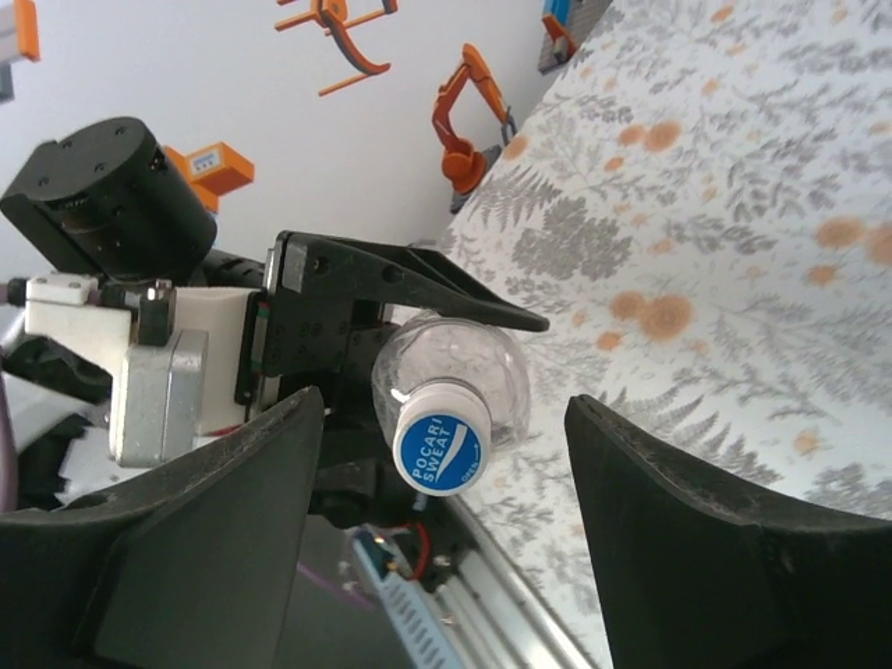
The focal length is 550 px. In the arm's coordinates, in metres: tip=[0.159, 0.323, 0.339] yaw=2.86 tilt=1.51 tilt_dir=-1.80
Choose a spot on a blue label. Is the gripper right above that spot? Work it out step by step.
Blue label: at (441, 452)
Going straight down, the gripper lands at: (488, 428)
Gap right in the picture ~ -0.015 m
Gap up in the picture ~ -0.004 m
Picture right, in the arm's axes = (cos(yaw), sin(yaw)) = (cos(2.86), sin(2.86)) = (-0.961, 0.278)
Picture up, in the arm's axes = (-sin(yaw), cos(yaw)) = (-0.278, -0.961)
Move = gap right * picture right + gap up * picture up = -0.015 * (-0.961, 0.278) + (-0.004) * (-0.278, -0.961) = (0.016, 0.000) m
Target = tip + move = (0.159, 0.323) + (0.016, 0.000) = (0.175, 0.323) m
Length of the move = sqrt(0.016**2 + 0.000**2) = 0.016 m
Lined up (within 0.02 m)? 0.016 < 0.02, so yes
